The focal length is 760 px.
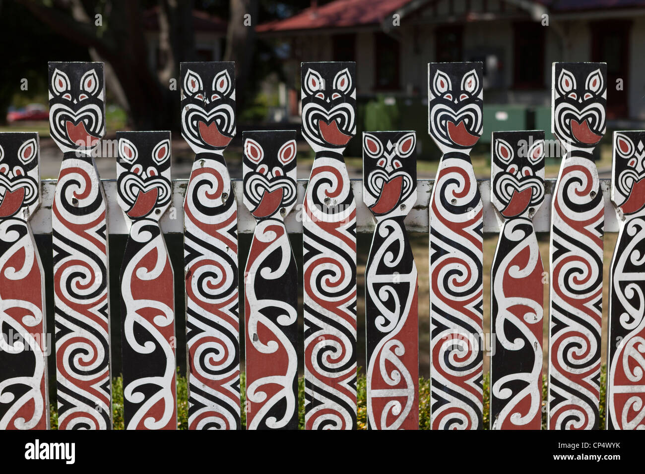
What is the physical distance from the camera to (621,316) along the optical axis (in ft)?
8.12

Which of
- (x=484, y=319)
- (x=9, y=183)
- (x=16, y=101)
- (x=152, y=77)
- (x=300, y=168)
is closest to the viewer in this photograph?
(x=9, y=183)

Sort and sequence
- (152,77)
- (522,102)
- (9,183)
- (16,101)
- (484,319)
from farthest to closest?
(16,101), (522,102), (152,77), (484,319), (9,183)

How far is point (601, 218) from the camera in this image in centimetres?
244

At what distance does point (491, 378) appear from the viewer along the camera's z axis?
248cm

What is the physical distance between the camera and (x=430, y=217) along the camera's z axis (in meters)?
2.41

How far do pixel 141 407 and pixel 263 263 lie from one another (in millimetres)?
610

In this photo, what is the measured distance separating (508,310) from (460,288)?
173 mm

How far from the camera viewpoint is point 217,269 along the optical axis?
2.40m

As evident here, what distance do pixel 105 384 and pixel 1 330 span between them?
1.20 ft

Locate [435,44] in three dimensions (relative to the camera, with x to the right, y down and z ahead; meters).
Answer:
(3.64, -6.18, 24.53)

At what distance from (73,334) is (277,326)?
643 mm

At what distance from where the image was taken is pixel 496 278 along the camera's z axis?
244 cm

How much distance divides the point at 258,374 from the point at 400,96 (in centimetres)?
2284

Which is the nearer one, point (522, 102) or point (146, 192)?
point (146, 192)

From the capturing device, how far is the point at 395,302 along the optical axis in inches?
96.1

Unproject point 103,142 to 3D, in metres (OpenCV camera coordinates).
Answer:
(-0.76, -0.33, 2.63)

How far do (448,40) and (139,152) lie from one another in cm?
2314

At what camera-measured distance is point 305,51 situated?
28.2 metres

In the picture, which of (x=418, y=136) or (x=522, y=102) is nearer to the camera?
(x=418, y=136)

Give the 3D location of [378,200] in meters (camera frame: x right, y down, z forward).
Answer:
(0.18, -0.12, 2.39)

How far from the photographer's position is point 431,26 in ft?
80.8

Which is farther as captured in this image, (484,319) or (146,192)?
(484,319)
